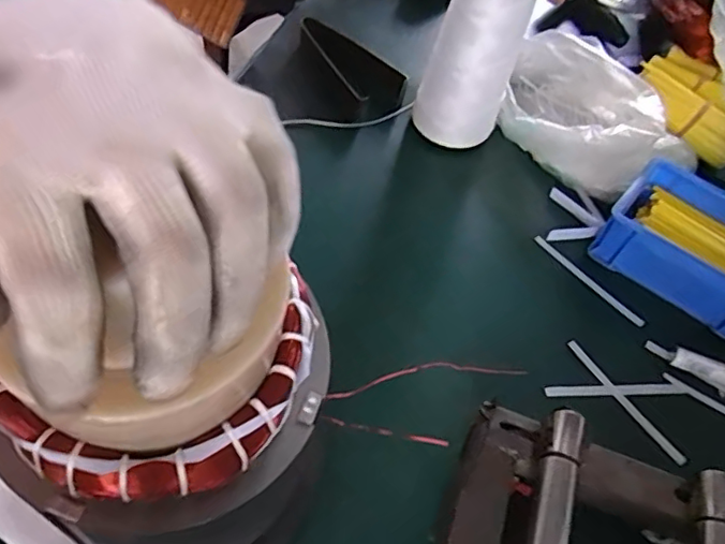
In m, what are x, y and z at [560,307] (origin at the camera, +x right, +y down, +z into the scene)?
(0.160, 0.030, 0.509)

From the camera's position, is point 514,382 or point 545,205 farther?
point 545,205

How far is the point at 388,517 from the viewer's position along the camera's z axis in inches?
14.72

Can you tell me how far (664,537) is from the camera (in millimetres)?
390

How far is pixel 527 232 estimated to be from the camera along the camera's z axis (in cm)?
56.6

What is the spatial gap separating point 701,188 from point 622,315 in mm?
128

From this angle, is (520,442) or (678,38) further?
(678,38)

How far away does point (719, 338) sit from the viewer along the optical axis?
0.497 meters

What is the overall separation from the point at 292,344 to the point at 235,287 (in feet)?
0.269

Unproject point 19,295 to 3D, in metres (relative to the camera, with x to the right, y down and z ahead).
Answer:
(-0.083, 0.006, 0.138)

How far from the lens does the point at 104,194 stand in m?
0.147

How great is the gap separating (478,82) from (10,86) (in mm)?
466

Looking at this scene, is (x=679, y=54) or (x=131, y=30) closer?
(x=131, y=30)

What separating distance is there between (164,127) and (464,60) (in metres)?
0.420

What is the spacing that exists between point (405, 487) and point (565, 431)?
10.6 cm

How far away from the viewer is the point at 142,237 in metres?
0.145

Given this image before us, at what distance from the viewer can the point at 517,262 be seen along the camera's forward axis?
21.40 inches

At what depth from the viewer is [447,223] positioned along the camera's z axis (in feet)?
1.869

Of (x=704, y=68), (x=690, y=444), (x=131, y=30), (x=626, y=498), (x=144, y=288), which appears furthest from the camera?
(x=704, y=68)

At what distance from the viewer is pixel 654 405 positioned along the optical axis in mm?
461

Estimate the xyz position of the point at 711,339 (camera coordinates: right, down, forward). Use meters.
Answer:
(0.272, 0.054, 0.498)

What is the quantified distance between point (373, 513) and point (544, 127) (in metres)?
0.369

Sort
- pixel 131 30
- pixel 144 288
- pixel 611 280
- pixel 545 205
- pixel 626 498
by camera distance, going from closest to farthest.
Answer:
pixel 144 288 < pixel 131 30 < pixel 626 498 < pixel 611 280 < pixel 545 205
